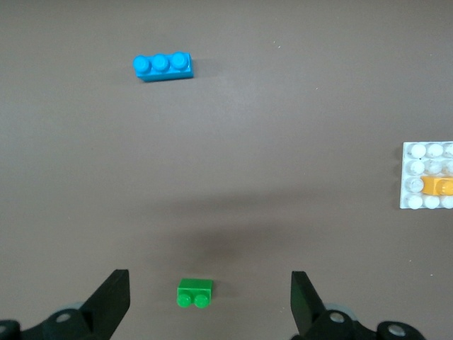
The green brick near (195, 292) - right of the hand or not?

no

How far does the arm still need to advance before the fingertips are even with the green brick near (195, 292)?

32.7cm

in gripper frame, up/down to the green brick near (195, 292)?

down 18.9cm

